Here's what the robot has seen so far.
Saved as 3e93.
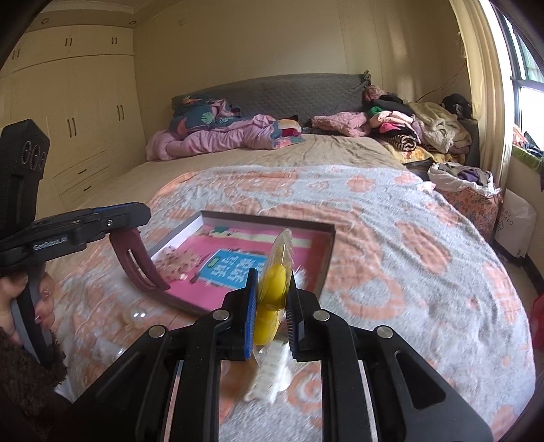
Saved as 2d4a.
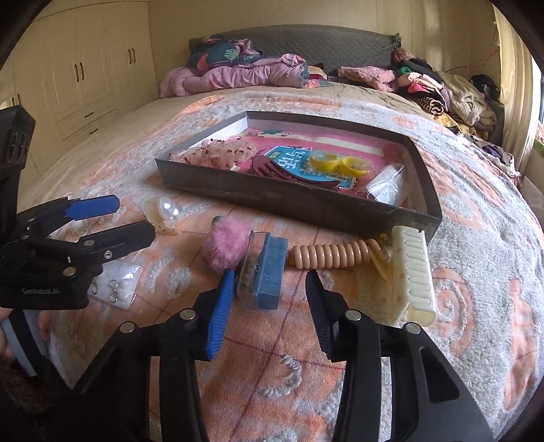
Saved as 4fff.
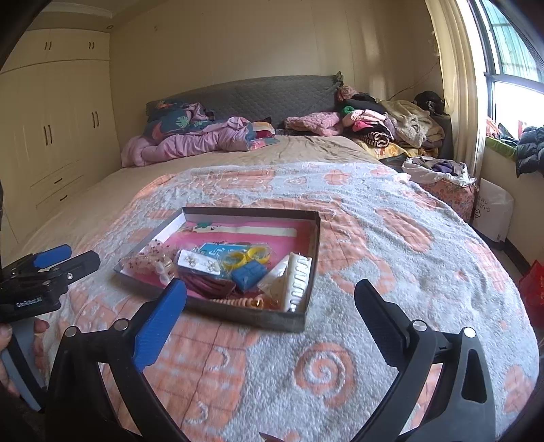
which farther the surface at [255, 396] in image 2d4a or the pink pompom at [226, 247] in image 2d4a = pink pompom at [226, 247] in image 2d4a
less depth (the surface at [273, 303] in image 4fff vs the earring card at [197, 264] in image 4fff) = surface at [273, 303] in image 4fff
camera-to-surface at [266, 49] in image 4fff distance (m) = 1.65
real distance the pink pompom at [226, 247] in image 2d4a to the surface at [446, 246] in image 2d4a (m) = 0.19
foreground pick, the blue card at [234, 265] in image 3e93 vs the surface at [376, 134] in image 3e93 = blue card at [234, 265] in image 3e93
